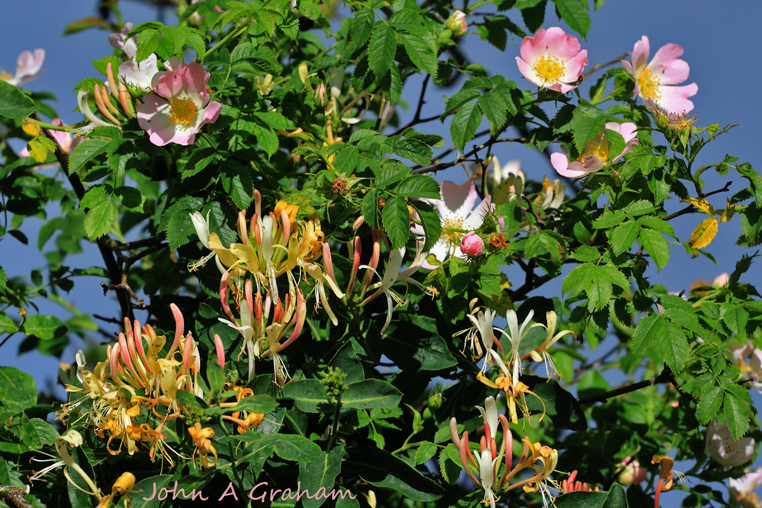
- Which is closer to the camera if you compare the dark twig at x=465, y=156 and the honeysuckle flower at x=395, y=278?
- The honeysuckle flower.
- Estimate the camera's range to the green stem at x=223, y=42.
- 522mm.
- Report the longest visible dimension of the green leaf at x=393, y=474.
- 56mm.
